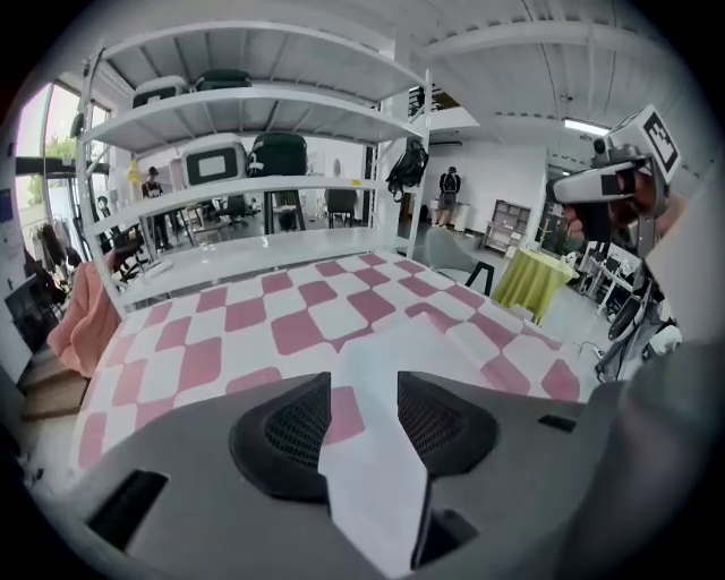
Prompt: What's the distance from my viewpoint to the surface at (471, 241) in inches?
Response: 138.1 in

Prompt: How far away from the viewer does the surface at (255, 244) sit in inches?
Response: 41.8 in

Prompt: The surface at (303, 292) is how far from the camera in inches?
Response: 13.2 in

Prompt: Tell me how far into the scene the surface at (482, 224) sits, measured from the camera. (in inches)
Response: 148.9 in

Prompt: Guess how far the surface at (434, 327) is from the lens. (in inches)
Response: 10.3 in

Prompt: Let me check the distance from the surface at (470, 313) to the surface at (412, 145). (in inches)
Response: 51.5 in

